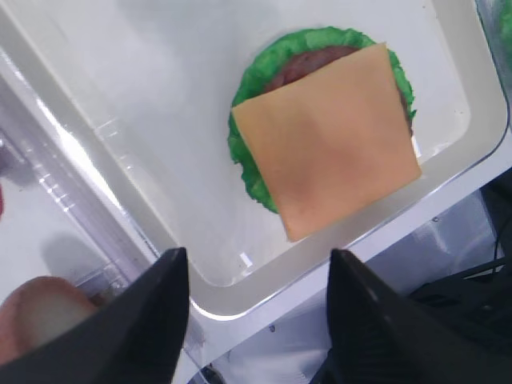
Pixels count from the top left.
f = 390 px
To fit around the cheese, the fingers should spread eighty-four millimetres.
